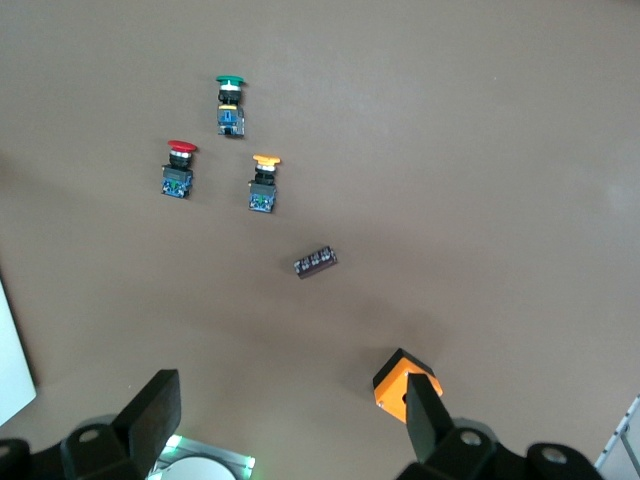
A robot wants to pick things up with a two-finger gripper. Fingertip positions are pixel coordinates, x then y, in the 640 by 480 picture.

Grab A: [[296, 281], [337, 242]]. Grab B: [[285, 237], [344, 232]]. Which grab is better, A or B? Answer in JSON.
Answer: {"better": "A", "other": "misses"}

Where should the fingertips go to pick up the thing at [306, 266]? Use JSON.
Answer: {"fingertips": [[309, 246], [323, 274]]}

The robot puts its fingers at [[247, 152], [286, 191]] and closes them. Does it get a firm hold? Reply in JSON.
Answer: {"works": true}

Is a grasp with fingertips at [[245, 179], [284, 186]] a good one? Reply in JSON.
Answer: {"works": true}

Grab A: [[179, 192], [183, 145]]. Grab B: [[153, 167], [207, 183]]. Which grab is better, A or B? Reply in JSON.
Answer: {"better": "B", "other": "too_narrow"}

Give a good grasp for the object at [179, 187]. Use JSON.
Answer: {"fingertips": [[158, 164], [204, 174]]}

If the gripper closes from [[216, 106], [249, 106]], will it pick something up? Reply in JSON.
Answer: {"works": true}

